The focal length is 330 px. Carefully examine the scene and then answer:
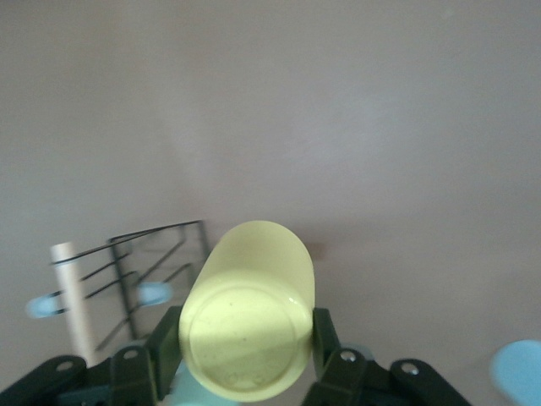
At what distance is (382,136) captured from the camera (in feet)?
1.314

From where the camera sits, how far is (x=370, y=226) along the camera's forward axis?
41.0 cm

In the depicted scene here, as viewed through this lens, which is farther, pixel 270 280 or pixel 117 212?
pixel 117 212

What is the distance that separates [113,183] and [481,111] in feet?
1.561

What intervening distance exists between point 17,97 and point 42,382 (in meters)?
0.498

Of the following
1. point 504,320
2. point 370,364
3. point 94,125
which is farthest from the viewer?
point 94,125

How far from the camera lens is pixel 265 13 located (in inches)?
16.01

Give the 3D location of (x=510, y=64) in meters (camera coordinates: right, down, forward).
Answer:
(0.278, -0.163, 0.378)

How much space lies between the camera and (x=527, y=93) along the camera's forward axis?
378mm

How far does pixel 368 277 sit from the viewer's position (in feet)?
1.361

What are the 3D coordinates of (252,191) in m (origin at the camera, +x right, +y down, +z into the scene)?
(-0.026, -0.016, 0.424)

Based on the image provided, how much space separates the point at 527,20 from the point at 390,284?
34.5 centimetres

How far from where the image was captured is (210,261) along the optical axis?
161mm

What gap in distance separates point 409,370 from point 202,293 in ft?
0.261

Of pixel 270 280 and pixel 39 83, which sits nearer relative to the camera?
pixel 270 280

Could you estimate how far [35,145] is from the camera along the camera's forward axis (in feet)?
1.488

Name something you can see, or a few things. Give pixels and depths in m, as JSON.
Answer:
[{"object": "yellow cup", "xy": [249, 326], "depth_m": 0.130}]

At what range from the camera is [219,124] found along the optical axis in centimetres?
42.3
